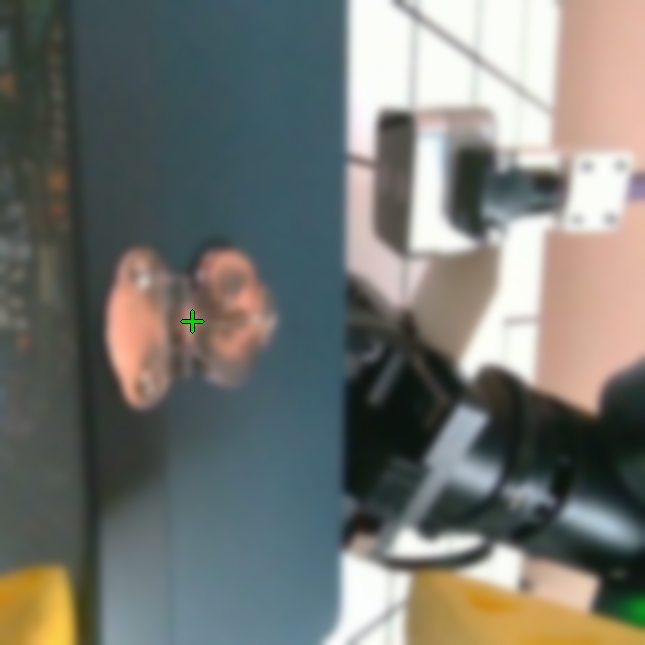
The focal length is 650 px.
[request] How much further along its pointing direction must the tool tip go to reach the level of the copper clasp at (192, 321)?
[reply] About 1.0 inches.
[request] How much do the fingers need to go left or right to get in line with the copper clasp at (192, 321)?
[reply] 0.3 inches to the left.
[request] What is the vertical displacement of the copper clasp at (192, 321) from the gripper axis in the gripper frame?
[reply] 1.3 inches up.
